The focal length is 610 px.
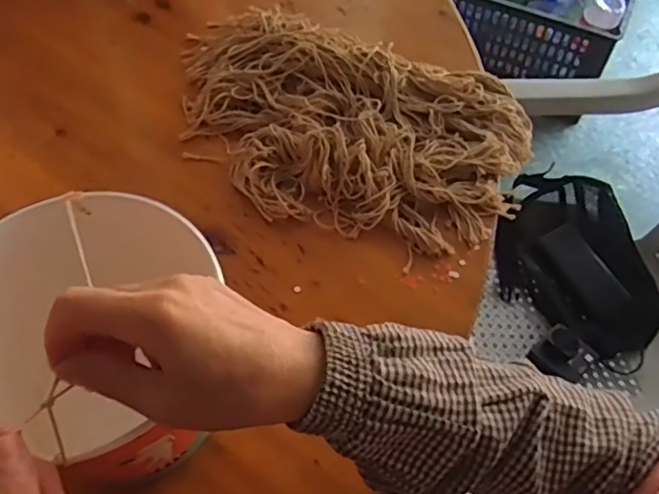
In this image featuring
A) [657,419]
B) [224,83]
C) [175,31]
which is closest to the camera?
[657,419]

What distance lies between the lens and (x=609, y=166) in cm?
163.0

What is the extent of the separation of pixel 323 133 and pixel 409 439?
318 millimetres

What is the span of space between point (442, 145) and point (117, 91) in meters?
0.331

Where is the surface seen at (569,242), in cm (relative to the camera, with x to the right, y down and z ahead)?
(38.3, -0.7, 96.4)

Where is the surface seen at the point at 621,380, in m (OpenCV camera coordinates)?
(0.420, 0.191, 0.868)

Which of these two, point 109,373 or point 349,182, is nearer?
point 109,373

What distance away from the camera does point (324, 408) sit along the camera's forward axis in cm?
28.5

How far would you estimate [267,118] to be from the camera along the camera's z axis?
0.596 m

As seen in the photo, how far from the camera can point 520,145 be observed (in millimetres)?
617

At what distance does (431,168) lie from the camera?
55.0 centimetres

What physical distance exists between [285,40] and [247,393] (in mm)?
442

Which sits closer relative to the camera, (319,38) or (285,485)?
(285,485)

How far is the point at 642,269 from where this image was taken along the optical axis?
941 millimetres

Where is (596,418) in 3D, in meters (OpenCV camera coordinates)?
(0.148, 0.095, 0.335)

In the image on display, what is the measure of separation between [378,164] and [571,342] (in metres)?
0.469

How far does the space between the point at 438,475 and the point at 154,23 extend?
1.900ft

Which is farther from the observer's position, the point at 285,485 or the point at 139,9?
the point at 139,9

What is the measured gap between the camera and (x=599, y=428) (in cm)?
32.9

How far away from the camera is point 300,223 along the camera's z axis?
0.543m

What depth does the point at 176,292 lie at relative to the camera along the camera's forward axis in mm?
280

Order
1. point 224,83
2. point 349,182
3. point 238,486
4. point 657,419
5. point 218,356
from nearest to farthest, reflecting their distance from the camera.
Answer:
point 218,356
point 657,419
point 238,486
point 349,182
point 224,83
